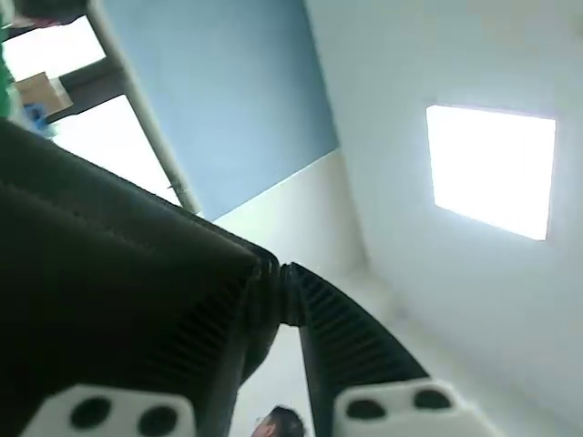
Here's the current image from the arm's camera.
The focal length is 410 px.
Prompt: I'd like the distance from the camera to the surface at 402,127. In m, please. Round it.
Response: 2.6 meters.

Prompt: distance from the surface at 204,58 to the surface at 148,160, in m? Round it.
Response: 0.8 meters.

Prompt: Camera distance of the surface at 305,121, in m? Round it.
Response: 3.2 meters.

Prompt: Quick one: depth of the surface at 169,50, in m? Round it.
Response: 2.7 meters.

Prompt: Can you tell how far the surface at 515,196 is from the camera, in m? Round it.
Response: 2.1 meters.

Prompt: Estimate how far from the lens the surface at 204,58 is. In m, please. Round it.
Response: 2.8 meters.

